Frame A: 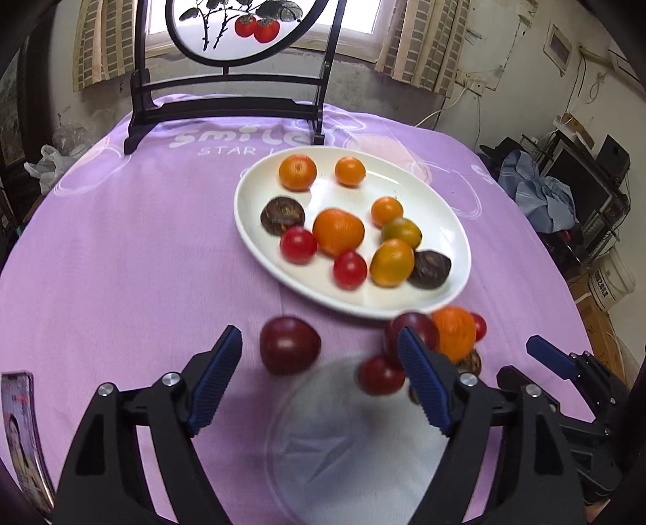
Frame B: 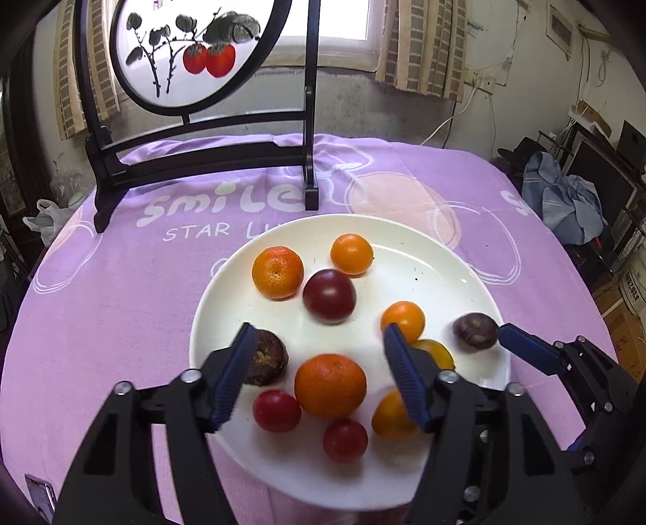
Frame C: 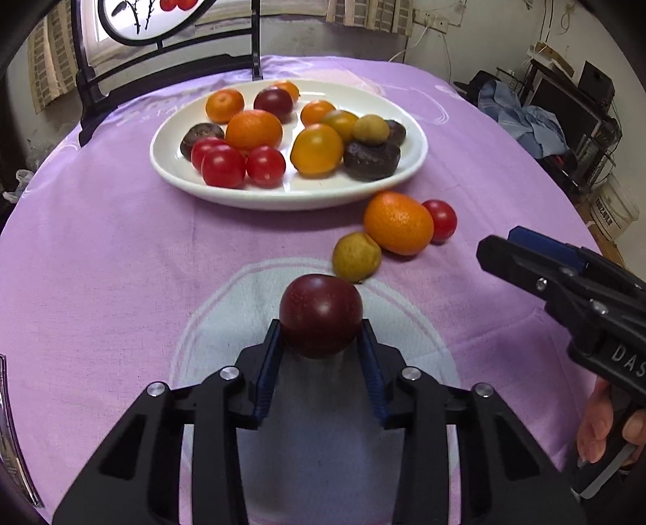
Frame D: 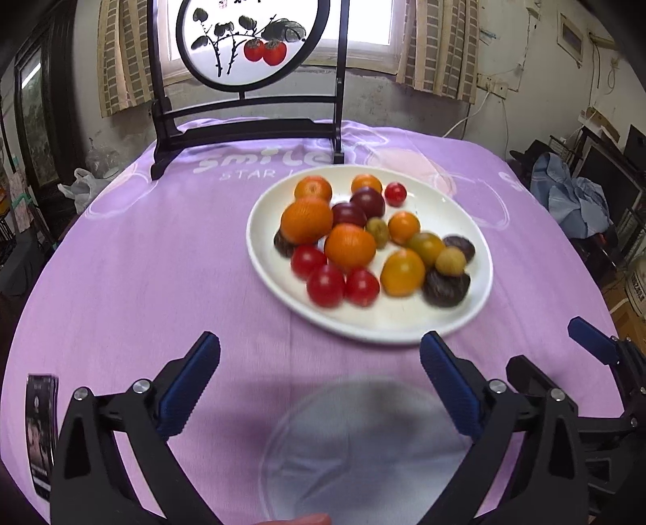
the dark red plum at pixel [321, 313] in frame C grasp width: 3.7 centimeters
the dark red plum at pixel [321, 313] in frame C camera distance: 9.9 centimeters
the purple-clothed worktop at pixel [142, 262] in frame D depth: 23.2 centimeters
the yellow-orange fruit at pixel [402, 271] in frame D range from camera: 19.2 centimeters
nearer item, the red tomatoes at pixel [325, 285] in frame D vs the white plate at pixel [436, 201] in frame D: The red tomatoes
